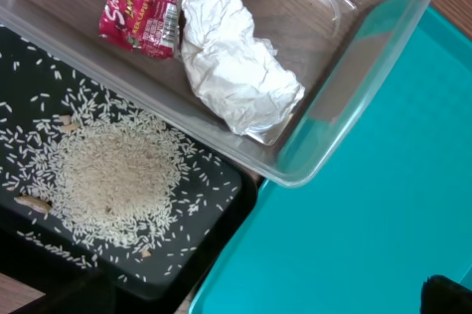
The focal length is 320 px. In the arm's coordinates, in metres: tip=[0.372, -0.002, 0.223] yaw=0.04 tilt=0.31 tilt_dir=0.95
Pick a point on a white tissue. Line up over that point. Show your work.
White tissue: pixel (242, 84)
Where the gripper would land: (224, 159)
Gap right in the image ~ 0.013 m
Gap up in the image ~ 0.068 m
Image right, in the arm's axes = (cos(yaw), sin(yaw)) = (cos(0.04), sin(0.04)) = (0.999, 0.040)
Image up, in the arm's axes = (-sin(yaw), cos(yaw)) = (-0.040, 0.999)
Move = gap right * image right + gap up * image up = 0.013 * (0.999, 0.040) + 0.068 * (-0.040, 0.999) = (0.010, 0.068) m
Target = tip + move = (0.372, -0.002) + (0.010, 0.068) = (0.382, 0.066) m
Length of the move = sqrt(0.010**2 + 0.068**2) = 0.069 m
Lined up before moving (within 0.02 m)? 0.069 >= 0.02, so no
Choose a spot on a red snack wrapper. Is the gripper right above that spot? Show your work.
Red snack wrapper: pixel (139, 19)
Where the gripper would land: (224, 159)
Gap right in the image ~ -0.067 m
Gap up in the image ~ 0.119 m
Image right, in the arm's axes = (cos(yaw), sin(yaw)) = (cos(0.04), sin(0.04)) = (0.999, 0.040)
Image up, in the arm's axes = (-sin(yaw), cos(yaw)) = (-0.040, 0.999)
Move = gap right * image right + gap up * image up = -0.067 * (0.999, 0.040) + 0.119 * (-0.040, 0.999) = (-0.072, 0.116) m
Target = tip + move = (0.372, -0.002) + (-0.072, 0.116) = (0.300, 0.114) m
Length of the move = sqrt((-0.072)**2 + 0.116**2) = 0.137 m
Lined up (within 0.02 m)? 0.137 >= 0.02, so no
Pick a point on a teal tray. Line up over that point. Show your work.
Teal tray: pixel (417, 207)
Where the gripper would land: (224, 159)
Gap right in the image ~ 0.216 m
Gap up in the image ~ -0.060 m
Image right, in the arm's axes = (cos(yaw), sin(yaw)) = (cos(0.04), sin(0.04)) = (0.999, 0.040)
Image up, in the arm's axes = (-sin(yaw), cos(yaw)) = (-0.040, 0.999)
Move = gap right * image right + gap up * image up = 0.216 * (0.999, 0.040) + (-0.060) * (-0.040, 0.999) = (0.218, -0.051) m
Target = tip + move = (0.372, -0.002) + (0.218, -0.051) = (0.590, -0.053) m
Length of the move = sqrt(0.218**2 + (-0.051)**2) = 0.224 m
Lined up before moving (within 0.02 m)? 0.224 >= 0.02, so no
